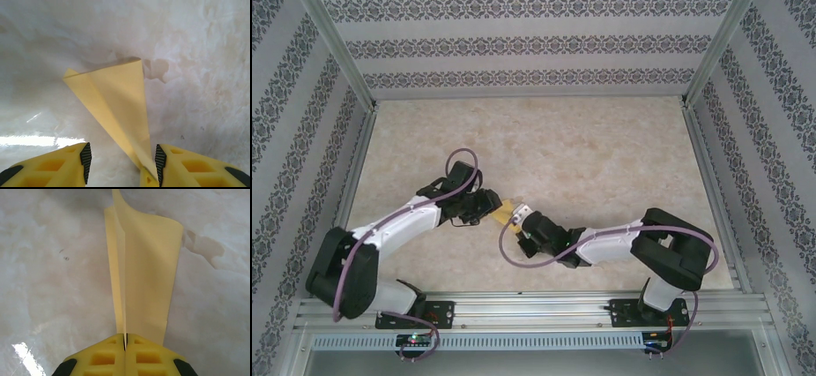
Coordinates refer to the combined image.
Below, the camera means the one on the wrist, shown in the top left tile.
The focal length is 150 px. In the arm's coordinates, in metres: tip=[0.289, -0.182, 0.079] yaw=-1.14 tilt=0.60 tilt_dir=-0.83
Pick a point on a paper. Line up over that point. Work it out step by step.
Paper: pixel (117, 101)
Going straight down, the gripper lands at: (85, 113)
Gap right in the image ≈ 0.035 m
Gap up in the image ≈ 0.006 m
Image right, in the arm's axes = (cos(yaw), sin(yaw)) = (cos(-1.14), sin(-1.14)) = (0.418, -0.909)
Image up, in the arm's axes = (-sin(yaw), cos(yaw)) = (0.909, 0.418)
Move = gap right * image right + gap up * image up = 0.035 * (0.418, -0.909) + 0.006 * (0.909, 0.418) = (0.020, -0.029) m
New position = tip + move = (0.289, -0.182) + (0.020, -0.029) = (0.309, -0.211) m
Length of the move = sqrt(0.020^2 + (-0.029)^2) = 0.035 m
Lined up before the move (within 0.02 m)? 0.035 >= 0.02, so no
